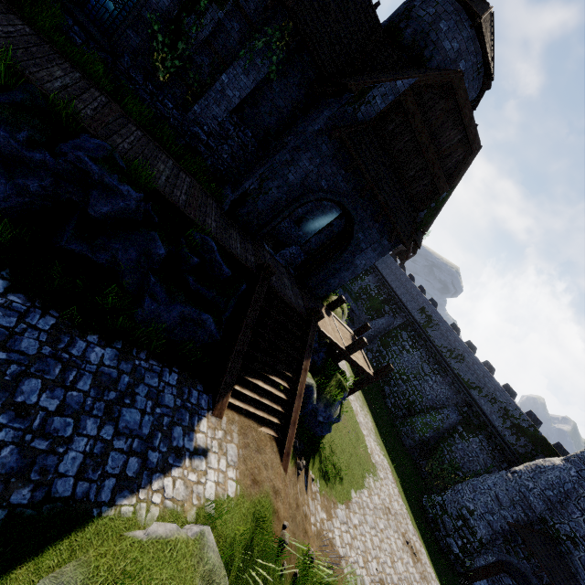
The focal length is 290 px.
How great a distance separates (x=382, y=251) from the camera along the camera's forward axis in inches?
530

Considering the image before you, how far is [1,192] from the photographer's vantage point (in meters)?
5.44

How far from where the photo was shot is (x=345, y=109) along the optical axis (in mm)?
9555

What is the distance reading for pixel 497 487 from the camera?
2059cm

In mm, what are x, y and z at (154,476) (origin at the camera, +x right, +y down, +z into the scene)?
(-2500, 3348, 5316)

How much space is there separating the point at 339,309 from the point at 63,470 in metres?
15.0

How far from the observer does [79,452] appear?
461 cm

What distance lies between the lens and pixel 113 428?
523 cm

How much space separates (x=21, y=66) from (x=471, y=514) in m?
30.7

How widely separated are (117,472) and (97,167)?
5.55 m

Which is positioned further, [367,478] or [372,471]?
[372,471]

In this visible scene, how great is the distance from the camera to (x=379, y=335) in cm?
3809

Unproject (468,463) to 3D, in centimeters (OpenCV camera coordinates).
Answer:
(1528, 1489, 2541)

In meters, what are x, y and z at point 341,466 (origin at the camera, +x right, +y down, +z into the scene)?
(2.54, 9.03, 15.17)

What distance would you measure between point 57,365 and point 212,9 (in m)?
11.5

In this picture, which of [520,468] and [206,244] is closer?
[206,244]

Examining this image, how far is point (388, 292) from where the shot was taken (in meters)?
41.0

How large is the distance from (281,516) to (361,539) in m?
7.64

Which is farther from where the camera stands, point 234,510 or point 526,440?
point 526,440

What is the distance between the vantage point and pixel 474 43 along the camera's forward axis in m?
11.9

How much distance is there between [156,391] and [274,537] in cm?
482

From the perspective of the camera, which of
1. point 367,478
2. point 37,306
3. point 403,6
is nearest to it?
point 37,306

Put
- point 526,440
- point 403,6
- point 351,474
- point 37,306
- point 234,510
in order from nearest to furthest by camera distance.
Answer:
point 37,306, point 234,510, point 403,6, point 351,474, point 526,440
